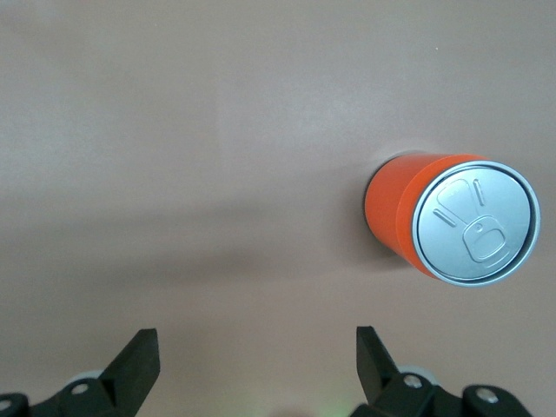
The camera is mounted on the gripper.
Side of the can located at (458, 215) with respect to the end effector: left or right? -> Right.
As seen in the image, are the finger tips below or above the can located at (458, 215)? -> Below.
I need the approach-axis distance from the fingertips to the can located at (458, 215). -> 10.3 in.
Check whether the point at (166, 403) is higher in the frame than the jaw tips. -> No.
